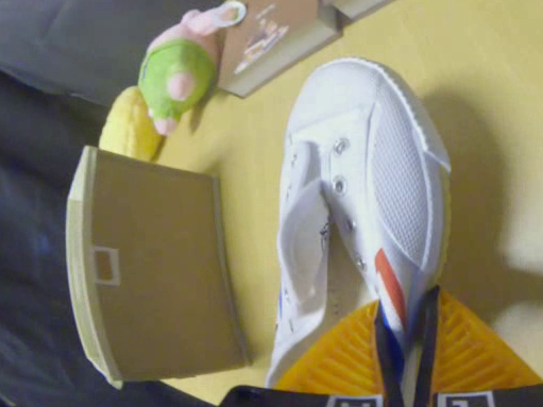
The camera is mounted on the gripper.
Out of the yellow toy at x=129, y=126 and the brown cardboard storage box at x=155, y=260, which is closer in?
Answer:
The brown cardboard storage box is nearer.
Out of the surface at x=475, y=348 and the surface at x=516, y=89, which is closer in?
Answer:
The surface at x=475, y=348 is nearer.
Out of the surface at x=124, y=176 and the surface at x=533, y=319, which is closer in?
Answer:
The surface at x=533, y=319 is nearer.
Out of the surface at x=197, y=250 and the surface at x=501, y=173, which is closer in?
Answer:
The surface at x=501, y=173 is nearer.
